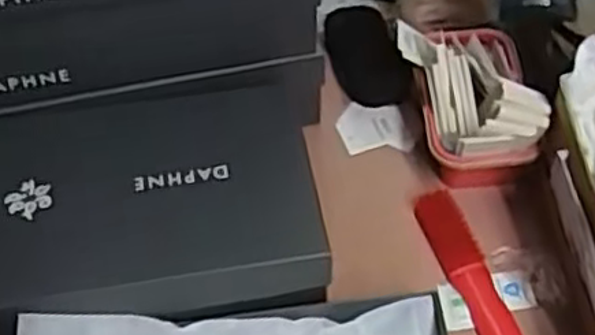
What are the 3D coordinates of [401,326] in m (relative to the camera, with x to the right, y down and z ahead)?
(0.079, 0.121, 0.630)

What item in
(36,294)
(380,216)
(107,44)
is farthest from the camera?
(380,216)

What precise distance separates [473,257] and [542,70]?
171 millimetres

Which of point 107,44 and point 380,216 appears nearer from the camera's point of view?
point 107,44

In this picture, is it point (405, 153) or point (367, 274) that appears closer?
point (367, 274)

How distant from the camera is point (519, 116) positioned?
678 mm

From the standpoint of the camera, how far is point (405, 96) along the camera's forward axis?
79.7 centimetres

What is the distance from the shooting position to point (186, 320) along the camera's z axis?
61.5 cm

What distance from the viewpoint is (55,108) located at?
69.7 cm

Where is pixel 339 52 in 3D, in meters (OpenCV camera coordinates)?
(0.044, -0.119, 0.854)

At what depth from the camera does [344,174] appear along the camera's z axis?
77.3 cm

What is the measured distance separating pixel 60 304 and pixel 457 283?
0.313 m

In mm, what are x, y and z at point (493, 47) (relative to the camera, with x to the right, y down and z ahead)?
(190, -117, 789)

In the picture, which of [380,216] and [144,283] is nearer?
[144,283]

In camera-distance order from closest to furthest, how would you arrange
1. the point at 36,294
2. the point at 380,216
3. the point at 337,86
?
1. the point at 36,294
2. the point at 380,216
3. the point at 337,86

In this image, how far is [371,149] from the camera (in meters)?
0.781

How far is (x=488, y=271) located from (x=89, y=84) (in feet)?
1.201

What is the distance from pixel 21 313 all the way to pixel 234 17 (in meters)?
0.273

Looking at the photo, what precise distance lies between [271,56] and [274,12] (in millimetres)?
56

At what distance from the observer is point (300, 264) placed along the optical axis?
60.0 cm

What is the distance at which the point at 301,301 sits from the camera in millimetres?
628

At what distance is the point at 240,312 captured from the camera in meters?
0.623

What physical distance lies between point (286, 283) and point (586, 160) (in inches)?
10.02
